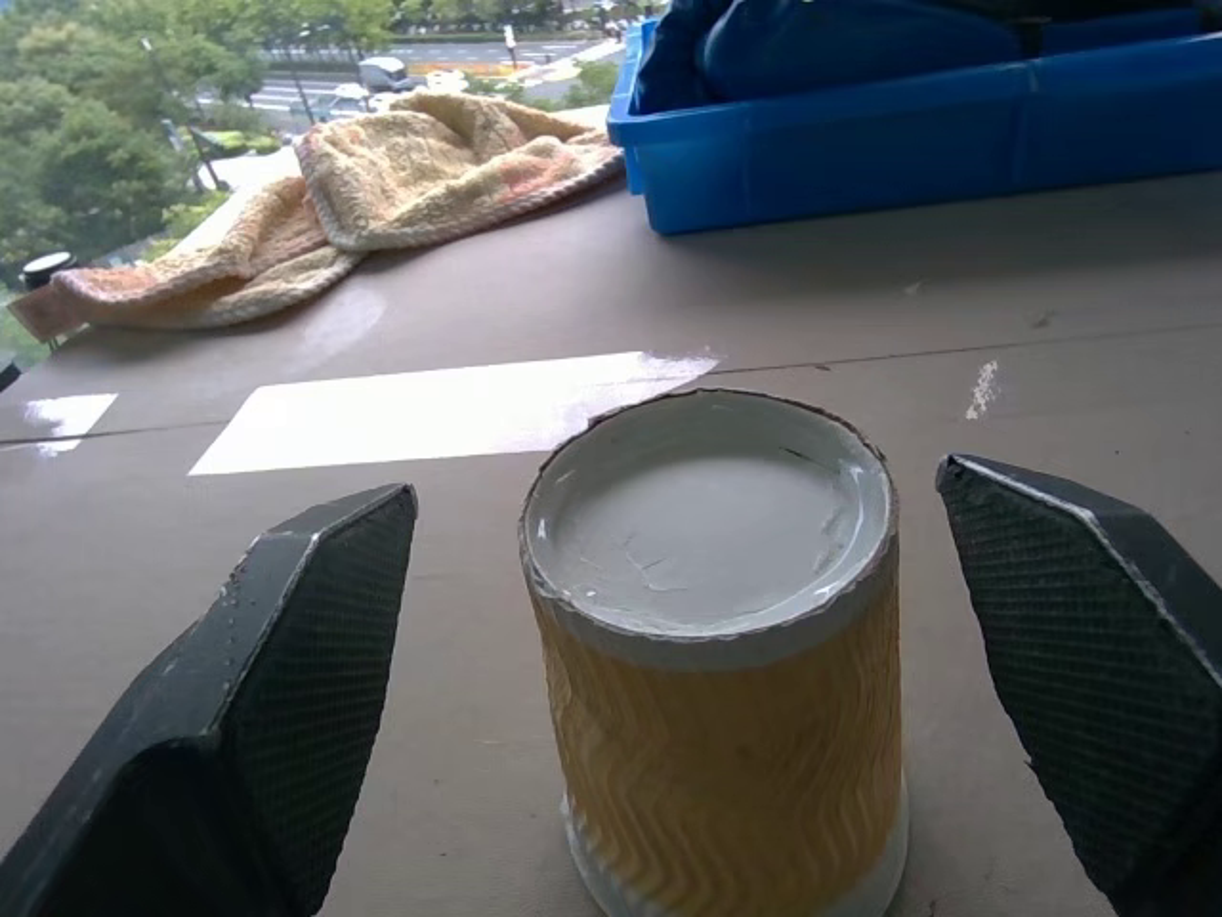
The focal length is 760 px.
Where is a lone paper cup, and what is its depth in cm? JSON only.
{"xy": [711, 648], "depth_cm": 8.6}
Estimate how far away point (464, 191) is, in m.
0.437
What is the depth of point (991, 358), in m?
0.258
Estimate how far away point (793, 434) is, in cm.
11.0
